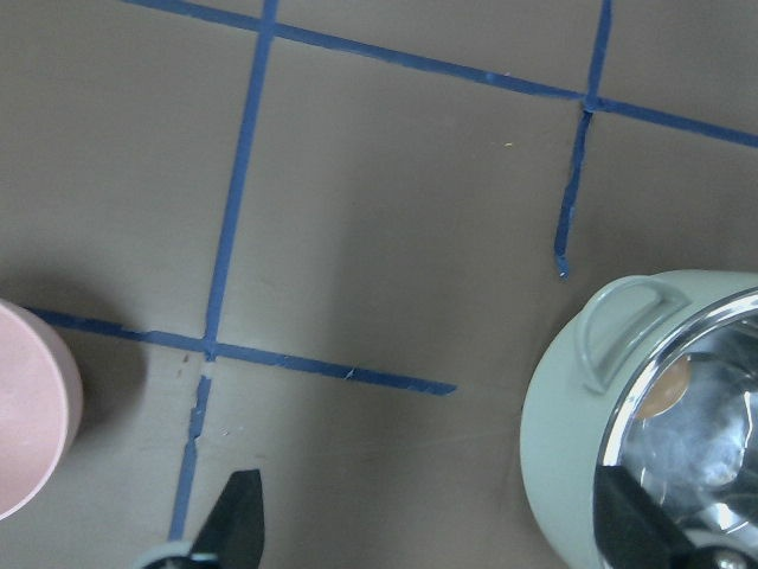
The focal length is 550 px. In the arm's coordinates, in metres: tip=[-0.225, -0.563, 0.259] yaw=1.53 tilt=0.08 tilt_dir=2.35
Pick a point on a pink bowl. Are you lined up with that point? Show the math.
Pink bowl: pixel (40, 384)
Where the gripper would land: (380, 345)
Offset right in the picture ≈ -0.243 m
Offset up in the picture ≈ -0.021 m
Picture right, in the arm's axes = (cos(yaw), sin(yaw)) = (cos(1.53), sin(1.53)) = (0.041, 0.999)
Picture up, in the arm's axes = (-sin(yaw), cos(yaw)) = (-0.999, 0.041)
Move = offset right × picture right + offset up × picture up = -0.243 × (0.041, 0.999) + (-0.021) × (-0.999, 0.041) = (0.011, -0.244) m
New position = tip + move = (-0.225, -0.563) + (0.011, -0.244) = (-0.214, -0.807) m
Length of the move = √(0.011² + (-0.244)²) = 0.244 m
Lined up (within 0.02 m)? 0.244 ≥ 0.02, so no
